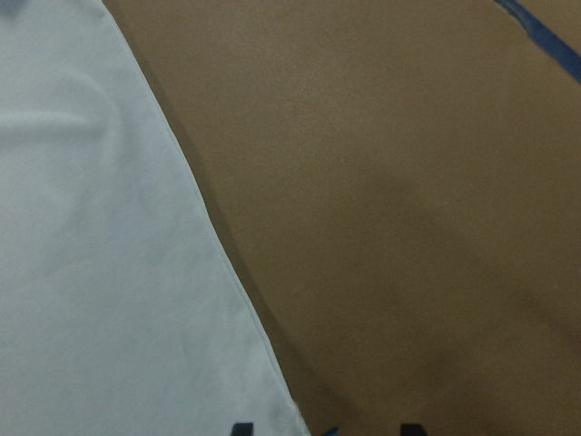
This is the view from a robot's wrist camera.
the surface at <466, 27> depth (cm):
21.1
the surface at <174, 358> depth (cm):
18.3
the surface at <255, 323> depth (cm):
18.1
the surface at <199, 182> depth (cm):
21.1
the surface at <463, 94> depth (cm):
19.9
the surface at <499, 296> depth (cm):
16.7
